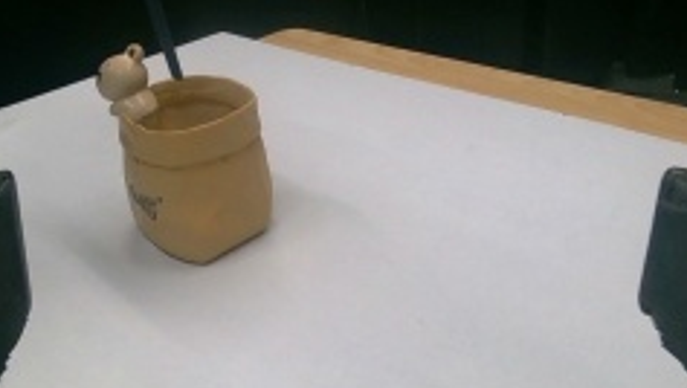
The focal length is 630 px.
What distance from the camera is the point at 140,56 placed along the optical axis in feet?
1.004

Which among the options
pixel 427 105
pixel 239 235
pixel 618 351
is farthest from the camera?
pixel 427 105

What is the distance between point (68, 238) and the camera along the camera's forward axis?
355mm

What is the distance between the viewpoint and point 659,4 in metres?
1.936

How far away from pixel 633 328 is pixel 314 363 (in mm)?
131

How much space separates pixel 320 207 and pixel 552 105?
9.29 inches

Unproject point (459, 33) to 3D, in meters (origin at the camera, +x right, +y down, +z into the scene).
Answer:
(0.282, -0.399, 1.569)

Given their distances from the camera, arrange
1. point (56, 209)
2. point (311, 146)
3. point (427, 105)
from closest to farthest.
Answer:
point (56, 209) < point (311, 146) < point (427, 105)

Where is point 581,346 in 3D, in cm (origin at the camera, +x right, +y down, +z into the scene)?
(9.4, 6.0, 26.8)

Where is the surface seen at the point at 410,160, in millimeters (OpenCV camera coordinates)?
(41, -22, 408)

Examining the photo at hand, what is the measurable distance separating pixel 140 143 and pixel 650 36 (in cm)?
203.6

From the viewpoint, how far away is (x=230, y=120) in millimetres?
293

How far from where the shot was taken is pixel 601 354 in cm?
26.3

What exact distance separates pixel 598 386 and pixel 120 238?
0.247 meters

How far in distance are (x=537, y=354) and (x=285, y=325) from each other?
10.4 cm

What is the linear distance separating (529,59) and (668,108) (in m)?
1.192

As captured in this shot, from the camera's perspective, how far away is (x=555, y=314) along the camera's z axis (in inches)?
11.16

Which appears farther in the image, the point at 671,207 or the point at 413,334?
the point at 413,334

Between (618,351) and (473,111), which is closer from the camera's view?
(618,351)

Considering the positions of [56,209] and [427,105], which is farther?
[427,105]

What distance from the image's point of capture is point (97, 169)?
426 millimetres

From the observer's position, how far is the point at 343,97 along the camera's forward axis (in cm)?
50.7

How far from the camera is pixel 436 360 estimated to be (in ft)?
0.865
